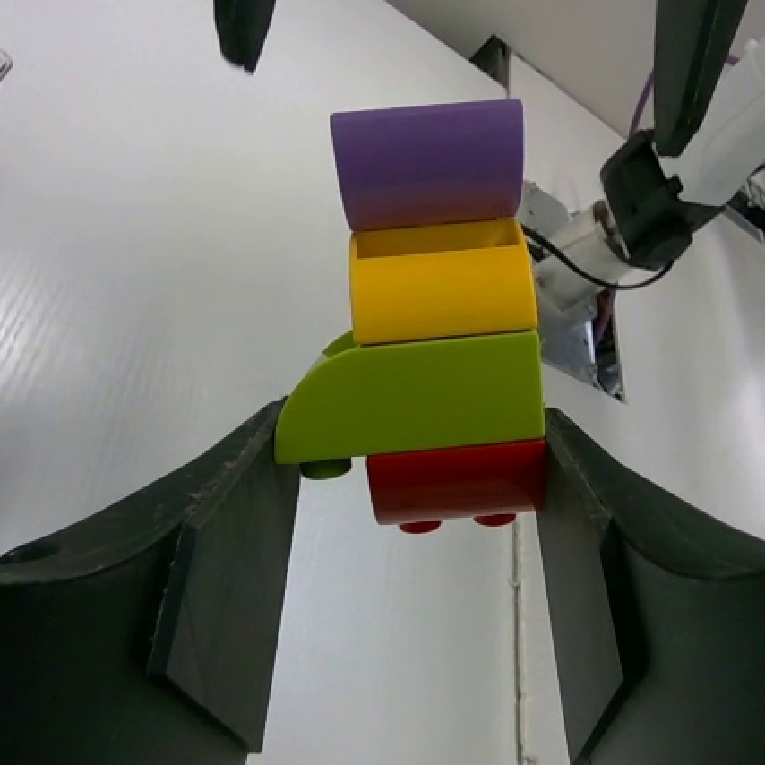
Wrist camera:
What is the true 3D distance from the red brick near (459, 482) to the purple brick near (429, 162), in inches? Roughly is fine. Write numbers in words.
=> two inches
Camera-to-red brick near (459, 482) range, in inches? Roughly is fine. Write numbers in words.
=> five inches
